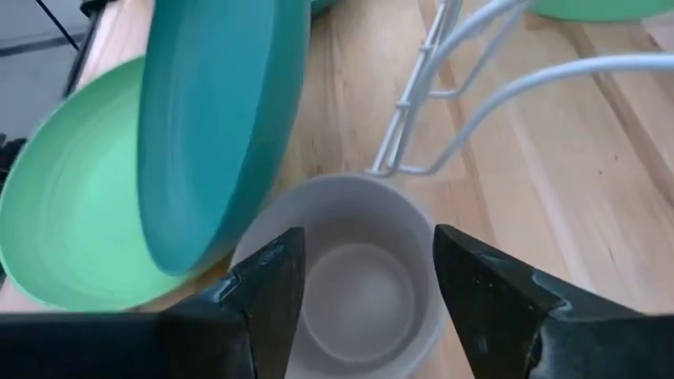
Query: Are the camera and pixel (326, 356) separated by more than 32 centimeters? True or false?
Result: false
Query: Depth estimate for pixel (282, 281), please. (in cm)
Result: Maybe 7.8 centimeters.
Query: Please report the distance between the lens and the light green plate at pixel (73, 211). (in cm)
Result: About 31.2 centimeters.
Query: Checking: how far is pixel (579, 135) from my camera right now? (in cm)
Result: About 26.8 centimeters from the camera.
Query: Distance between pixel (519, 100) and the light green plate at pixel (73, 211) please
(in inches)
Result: I get 16.3 inches.
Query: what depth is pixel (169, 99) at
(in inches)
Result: 10.7 inches.
